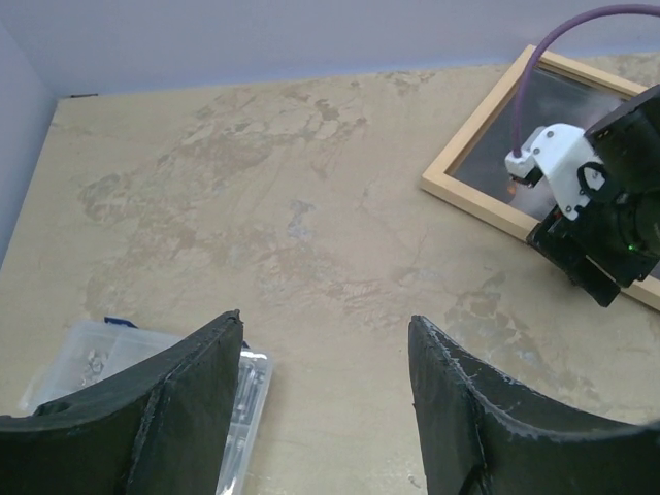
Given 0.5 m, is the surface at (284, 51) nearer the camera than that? nope
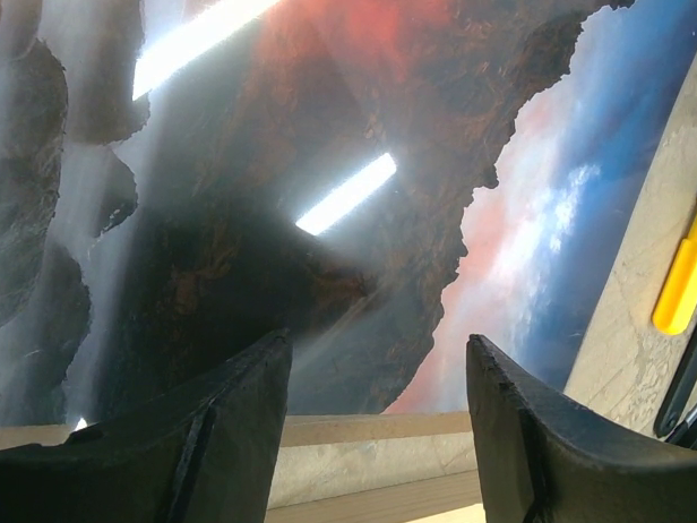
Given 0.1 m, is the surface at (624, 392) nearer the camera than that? nope
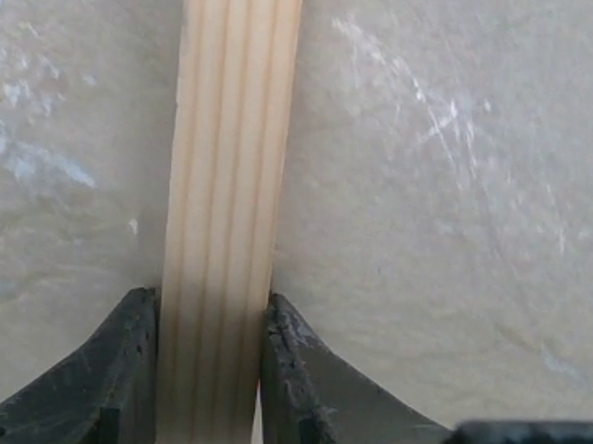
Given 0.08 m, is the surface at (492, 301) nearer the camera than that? nope
